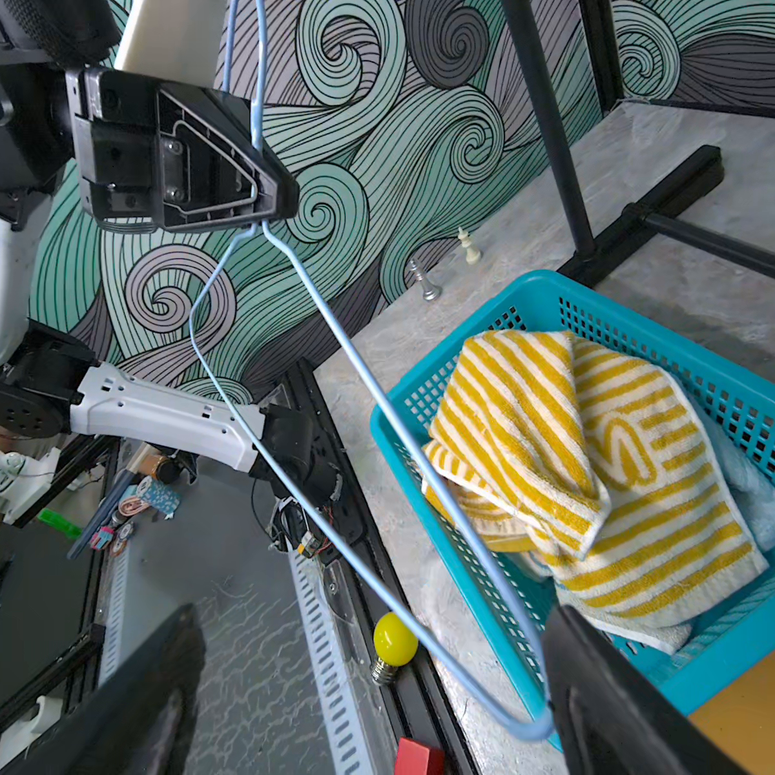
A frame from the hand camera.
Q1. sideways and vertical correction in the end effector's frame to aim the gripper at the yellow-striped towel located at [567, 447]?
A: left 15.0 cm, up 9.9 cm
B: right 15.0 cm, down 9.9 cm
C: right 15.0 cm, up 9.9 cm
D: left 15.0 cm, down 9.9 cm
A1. B

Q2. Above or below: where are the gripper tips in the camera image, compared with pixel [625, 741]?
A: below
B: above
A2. B

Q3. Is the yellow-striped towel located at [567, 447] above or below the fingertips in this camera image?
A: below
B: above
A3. B

